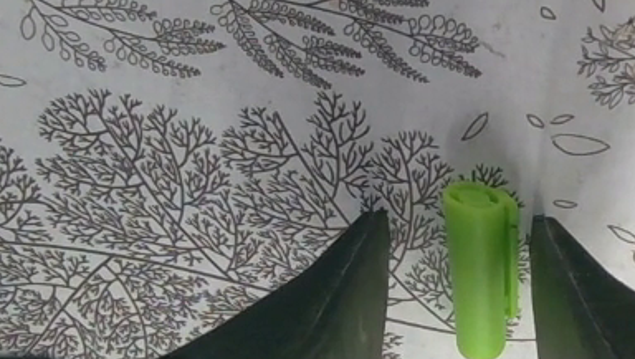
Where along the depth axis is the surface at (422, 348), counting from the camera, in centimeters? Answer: 16.7 centimeters
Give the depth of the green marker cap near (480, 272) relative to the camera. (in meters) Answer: 0.144 meters
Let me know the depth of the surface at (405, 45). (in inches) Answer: 5.1 inches
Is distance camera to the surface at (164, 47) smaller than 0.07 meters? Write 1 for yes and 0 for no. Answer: 0
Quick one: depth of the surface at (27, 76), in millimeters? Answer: 149 millimeters
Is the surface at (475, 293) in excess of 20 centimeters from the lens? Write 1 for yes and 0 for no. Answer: 0
